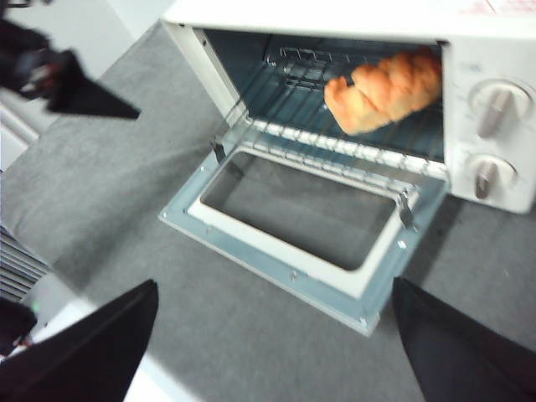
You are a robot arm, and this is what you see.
Need the left-right offset of the bread located at (399,87) wrt the fingertips. I need it in cm.
Answer:
right by 10.9 centimeters
Exercise: find the lateral displacement from the fingertips to the oven located at (322,209). I need it in cm.
Answer:
right by 5.6 centimeters
Along the gripper's forward direction, how far do the fingertips have left to the bread located at (399,87) in cm?
Answer:
24.3 centimeters
Is it an upward or downward move in the gripper's image to point at the bread located at (399,87)?
Answer:
up
